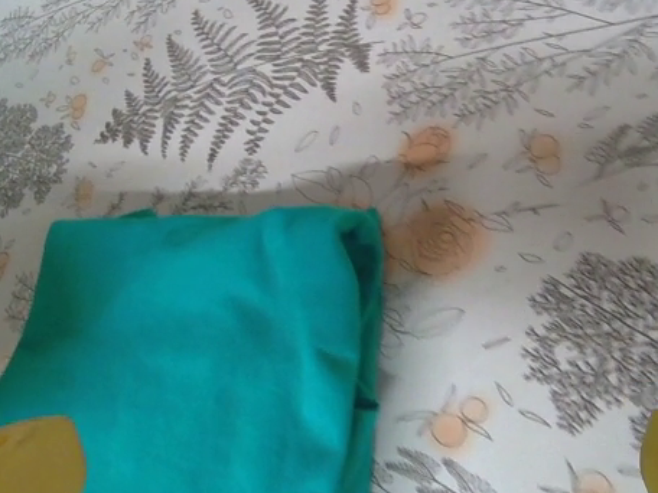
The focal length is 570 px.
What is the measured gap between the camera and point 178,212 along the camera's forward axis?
268 mm

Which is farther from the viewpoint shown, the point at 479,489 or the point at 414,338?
the point at 414,338

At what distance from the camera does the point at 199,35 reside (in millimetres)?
299

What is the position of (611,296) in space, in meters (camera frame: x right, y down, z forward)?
(0.092, 0.016, 0.180)

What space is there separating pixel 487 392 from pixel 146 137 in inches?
8.21

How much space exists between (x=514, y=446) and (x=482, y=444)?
0.010 meters

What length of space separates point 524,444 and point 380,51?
170mm

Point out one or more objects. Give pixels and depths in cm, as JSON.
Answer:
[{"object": "teal t-shirt", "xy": [194, 371], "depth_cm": 19.5}]

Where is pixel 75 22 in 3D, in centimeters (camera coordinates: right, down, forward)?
(-15.7, -13.9, 35.0)

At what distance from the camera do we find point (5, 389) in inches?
8.79

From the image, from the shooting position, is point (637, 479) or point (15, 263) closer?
point (637, 479)

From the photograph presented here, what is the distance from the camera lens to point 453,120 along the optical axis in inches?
8.76

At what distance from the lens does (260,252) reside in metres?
0.198

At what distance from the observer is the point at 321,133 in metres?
0.247

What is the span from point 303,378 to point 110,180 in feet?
0.562

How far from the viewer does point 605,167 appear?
7.58 inches

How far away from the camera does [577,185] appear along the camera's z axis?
19.5cm

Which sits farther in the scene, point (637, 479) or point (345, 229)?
point (345, 229)
